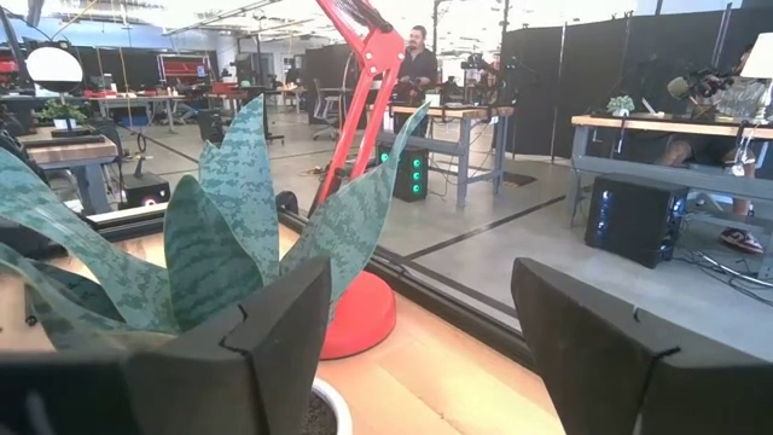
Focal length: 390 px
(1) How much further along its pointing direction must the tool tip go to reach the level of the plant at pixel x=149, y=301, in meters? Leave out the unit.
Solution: 0.045
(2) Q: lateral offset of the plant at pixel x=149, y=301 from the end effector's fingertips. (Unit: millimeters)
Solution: 110 to the left
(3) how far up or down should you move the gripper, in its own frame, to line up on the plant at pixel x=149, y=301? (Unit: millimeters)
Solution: 35 down
